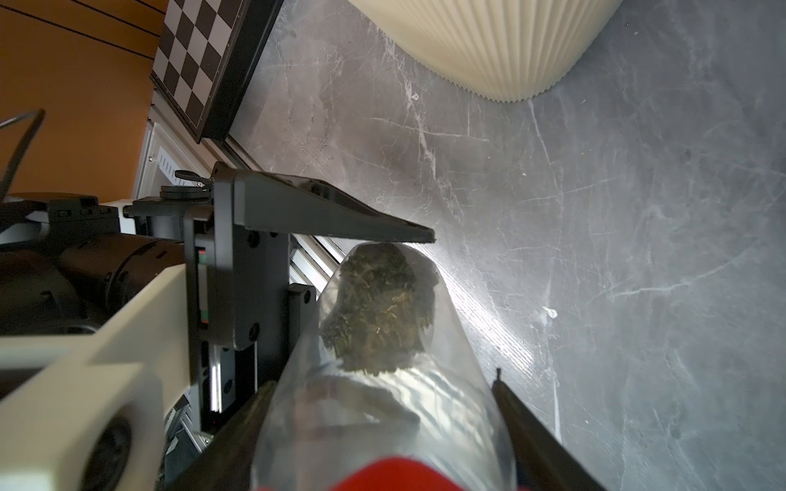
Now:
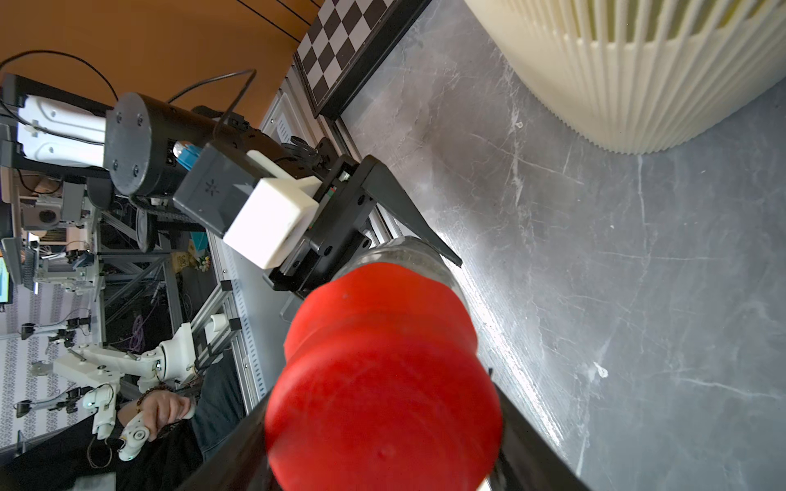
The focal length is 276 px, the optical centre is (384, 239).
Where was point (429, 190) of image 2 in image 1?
[346, 187]
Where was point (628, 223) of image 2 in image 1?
[536, 166]
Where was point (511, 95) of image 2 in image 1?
[399, 68]
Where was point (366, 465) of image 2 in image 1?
out of view
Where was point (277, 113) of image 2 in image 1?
[154, 149]
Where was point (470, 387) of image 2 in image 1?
moved
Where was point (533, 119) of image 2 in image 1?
[426, 88]
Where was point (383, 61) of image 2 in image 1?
[258, 61]
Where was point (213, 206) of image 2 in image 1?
moved
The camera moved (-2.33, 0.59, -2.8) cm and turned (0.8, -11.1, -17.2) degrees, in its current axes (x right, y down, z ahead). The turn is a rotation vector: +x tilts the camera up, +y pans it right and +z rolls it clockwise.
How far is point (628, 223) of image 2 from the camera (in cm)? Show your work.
Match in image 1: (536, 166)
Lens distortion: small
Without the rotation = (536, 166) rotated by (-0.8, 11.1, 17.2) degrees = (631, 223)
Parallax in x = 631 - 628 = 3 px, too small to triangulate
Depth by eye ≈ 25.3 cm
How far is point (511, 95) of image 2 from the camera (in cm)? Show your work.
Match in image 1: (399, 68)
Lens distortion: small, but non-square pixels can throw off triangulation
Depth by eye ≈ 32.0 cm
